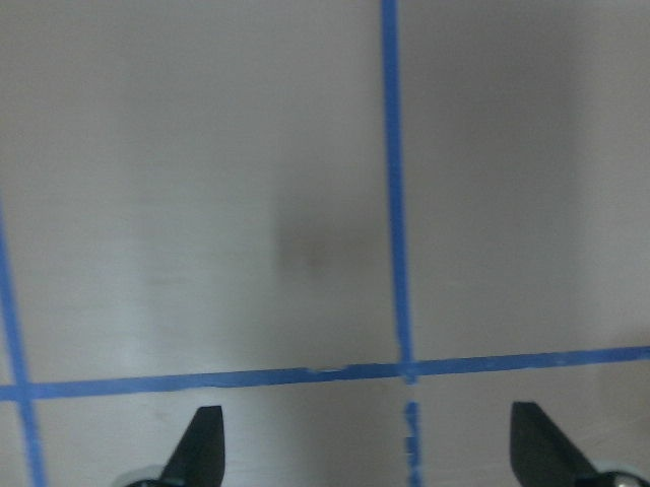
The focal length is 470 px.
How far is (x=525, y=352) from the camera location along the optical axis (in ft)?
1.02

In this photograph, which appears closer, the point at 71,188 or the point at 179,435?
the point at 71,188

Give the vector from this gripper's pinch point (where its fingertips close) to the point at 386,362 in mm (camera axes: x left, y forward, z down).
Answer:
(-26, 144, 18)

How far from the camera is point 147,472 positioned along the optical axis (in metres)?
0.30

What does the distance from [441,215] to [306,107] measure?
0.11 metres

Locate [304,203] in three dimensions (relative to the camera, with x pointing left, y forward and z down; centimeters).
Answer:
(1.4, 29.0, -2.6)

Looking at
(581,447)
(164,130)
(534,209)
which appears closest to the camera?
(164,130)

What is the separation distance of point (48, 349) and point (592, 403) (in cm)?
35.5

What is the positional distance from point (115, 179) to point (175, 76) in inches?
2.77

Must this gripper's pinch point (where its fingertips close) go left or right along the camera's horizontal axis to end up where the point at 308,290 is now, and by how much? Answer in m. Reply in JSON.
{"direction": "left", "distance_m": 0.025}

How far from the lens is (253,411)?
30.3 cm

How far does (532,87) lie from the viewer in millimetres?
291

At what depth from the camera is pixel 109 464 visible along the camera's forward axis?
0.30 m

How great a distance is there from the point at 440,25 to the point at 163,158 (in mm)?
184

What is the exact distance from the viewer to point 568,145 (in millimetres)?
297

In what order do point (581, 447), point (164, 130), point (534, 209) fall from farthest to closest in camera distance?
1. point (581, 447)
2. point (534, 209)
3. point (164, 130)

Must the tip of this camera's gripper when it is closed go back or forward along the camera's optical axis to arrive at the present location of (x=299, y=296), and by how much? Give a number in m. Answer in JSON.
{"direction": "forward", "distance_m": 0.136}

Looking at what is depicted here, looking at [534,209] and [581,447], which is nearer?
[534,209]

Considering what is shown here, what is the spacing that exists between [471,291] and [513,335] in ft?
0.14

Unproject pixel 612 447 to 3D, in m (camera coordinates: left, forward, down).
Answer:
(-0.196, 0.322, 0.139)

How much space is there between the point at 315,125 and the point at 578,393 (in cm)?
24.8

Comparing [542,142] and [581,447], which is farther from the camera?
[581,447]

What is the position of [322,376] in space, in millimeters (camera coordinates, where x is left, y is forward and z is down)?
(3, 303, 85)

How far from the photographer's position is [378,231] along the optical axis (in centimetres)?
29.5

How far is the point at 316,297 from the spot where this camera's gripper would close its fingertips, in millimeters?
140

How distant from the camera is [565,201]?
301 millimetres

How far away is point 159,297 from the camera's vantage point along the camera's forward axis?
0.952 ft
